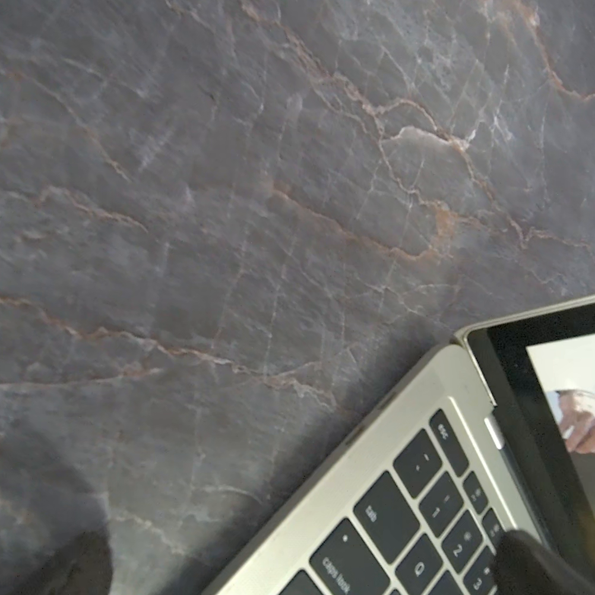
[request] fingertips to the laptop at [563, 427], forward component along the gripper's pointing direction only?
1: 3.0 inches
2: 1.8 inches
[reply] 2
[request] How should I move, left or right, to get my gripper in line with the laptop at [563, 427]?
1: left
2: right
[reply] 2
